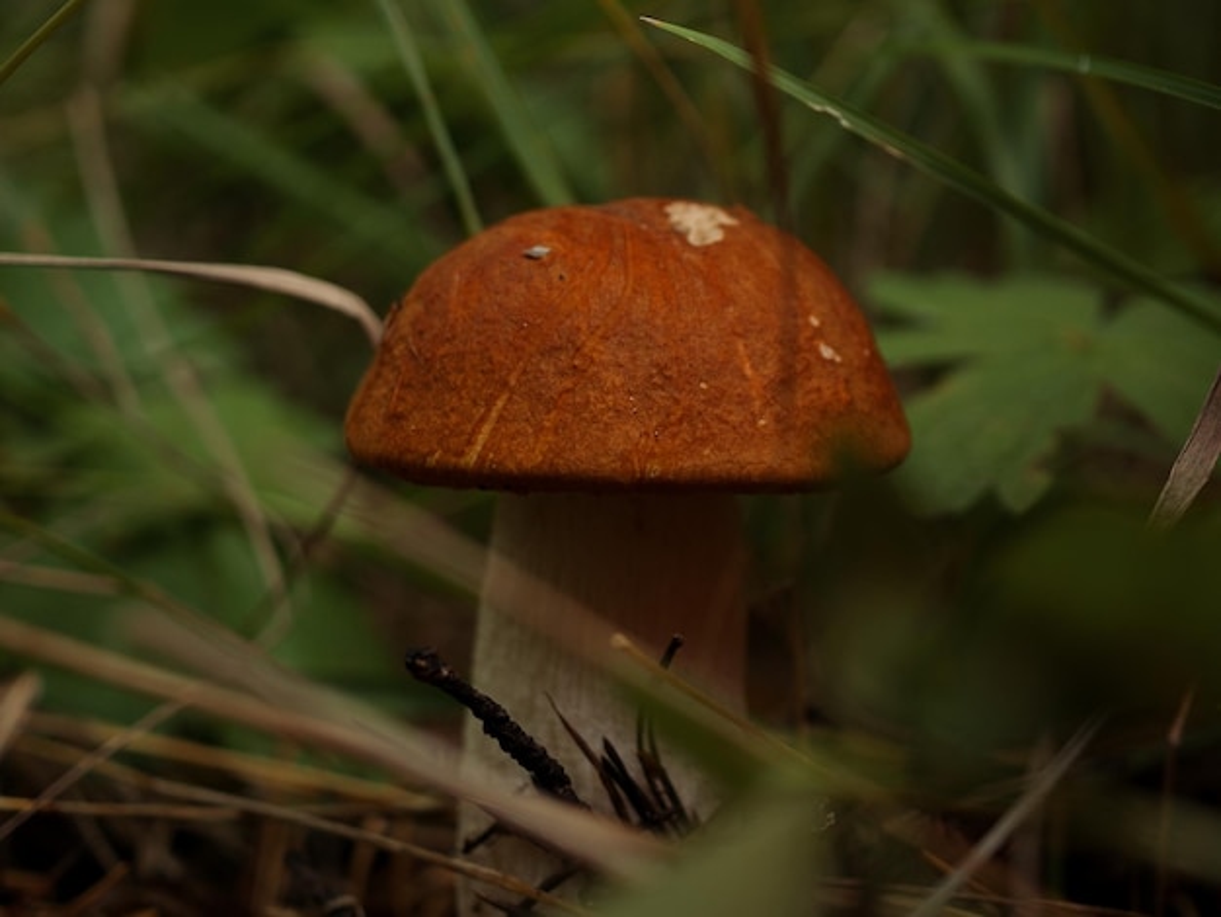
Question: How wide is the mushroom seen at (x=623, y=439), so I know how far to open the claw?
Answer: 7.4 centimeters

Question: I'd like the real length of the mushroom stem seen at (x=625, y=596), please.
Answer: 7.3 centimeters

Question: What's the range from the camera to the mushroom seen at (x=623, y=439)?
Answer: 25.9 centimeters

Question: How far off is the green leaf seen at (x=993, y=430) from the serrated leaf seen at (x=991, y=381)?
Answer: 1.6 centimeters

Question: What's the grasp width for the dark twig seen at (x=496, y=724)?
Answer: 0.4 centimeters

